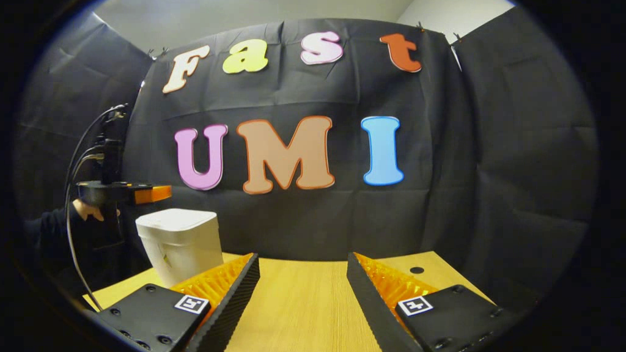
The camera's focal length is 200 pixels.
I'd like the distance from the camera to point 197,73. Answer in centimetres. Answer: 79.8 cm
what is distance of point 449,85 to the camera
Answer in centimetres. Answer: 71.3 cm
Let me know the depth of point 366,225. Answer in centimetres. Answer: 73.9 cm
